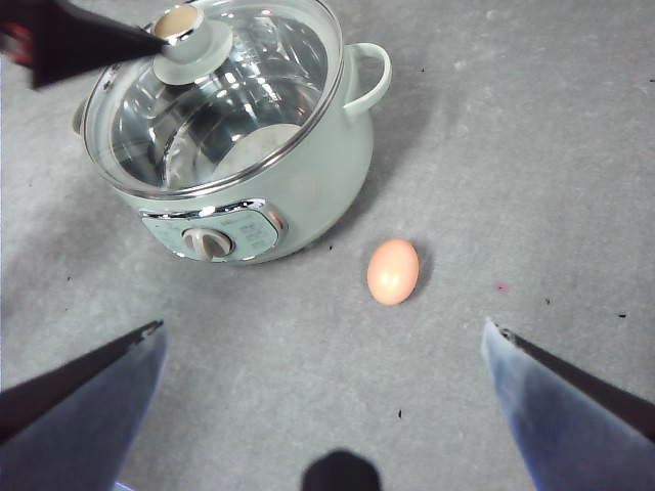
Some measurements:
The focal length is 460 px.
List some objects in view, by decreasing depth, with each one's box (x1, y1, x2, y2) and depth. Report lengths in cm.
- glass pot lid: [83, 0, 342, 198]; 46.7 cm
- brown egg: [367, 238, 420, 305]; 37.9 cm

